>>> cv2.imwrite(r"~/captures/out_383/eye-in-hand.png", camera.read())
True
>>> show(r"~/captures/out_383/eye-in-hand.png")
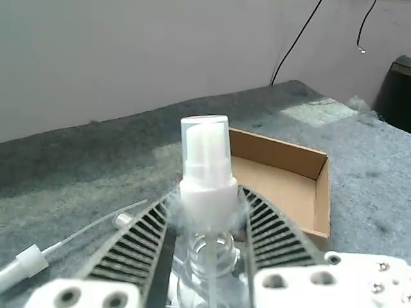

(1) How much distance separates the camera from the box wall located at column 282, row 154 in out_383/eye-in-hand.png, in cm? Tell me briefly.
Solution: Looks like 40.6 cm.
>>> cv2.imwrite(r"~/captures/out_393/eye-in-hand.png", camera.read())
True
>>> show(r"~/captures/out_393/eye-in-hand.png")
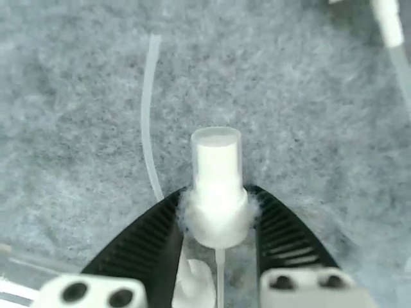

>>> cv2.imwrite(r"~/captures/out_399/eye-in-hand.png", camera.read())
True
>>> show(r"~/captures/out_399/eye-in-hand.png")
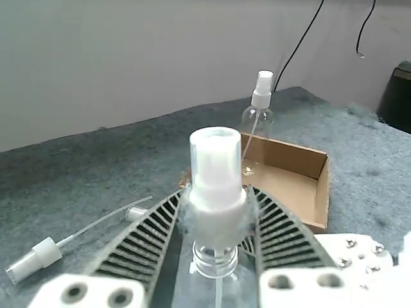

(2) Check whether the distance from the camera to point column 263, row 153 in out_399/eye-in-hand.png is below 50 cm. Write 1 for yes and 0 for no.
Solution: 1
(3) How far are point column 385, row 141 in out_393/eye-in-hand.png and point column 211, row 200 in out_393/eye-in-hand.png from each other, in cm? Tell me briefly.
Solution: Just about 7.0 cm.
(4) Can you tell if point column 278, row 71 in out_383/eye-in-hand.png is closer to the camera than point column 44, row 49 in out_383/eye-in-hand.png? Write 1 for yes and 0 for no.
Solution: 0
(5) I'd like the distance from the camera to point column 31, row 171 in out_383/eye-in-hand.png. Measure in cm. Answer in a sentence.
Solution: I'd estimate 36.9 cm.
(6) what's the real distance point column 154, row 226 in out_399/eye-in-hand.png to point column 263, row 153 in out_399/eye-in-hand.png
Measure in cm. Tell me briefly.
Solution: Approximately 31.0 cm.
